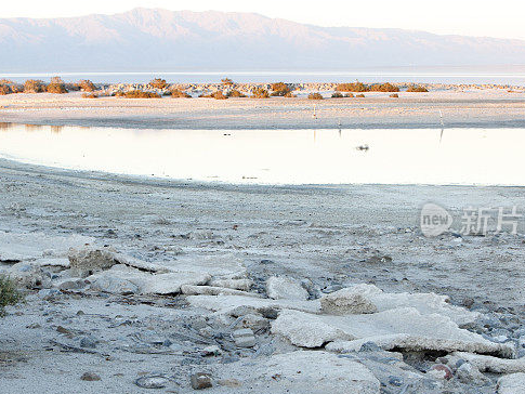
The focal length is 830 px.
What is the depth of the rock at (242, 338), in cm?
660.2
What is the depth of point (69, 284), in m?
8.141
